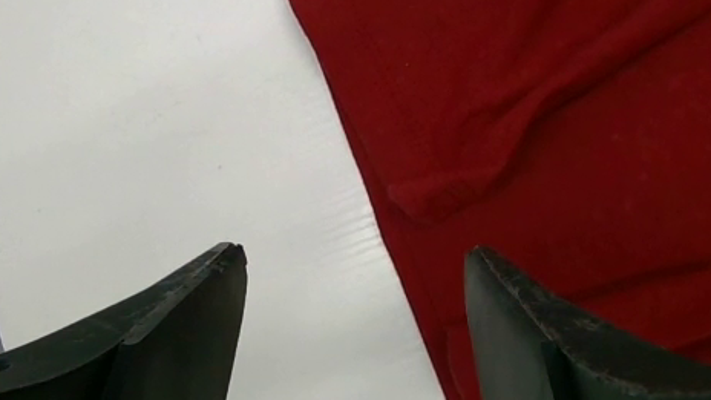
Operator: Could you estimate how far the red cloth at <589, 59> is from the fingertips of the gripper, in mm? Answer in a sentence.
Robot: From the end effector fingertips to the red cloth at <589, 59> it is 129mm.
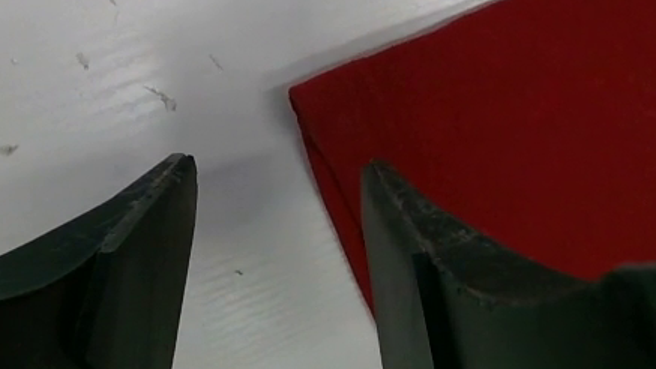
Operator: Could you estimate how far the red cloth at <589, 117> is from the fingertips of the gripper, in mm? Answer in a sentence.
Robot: From the end effector fingertips to the red cloth at <589, 117> it is 110mm.
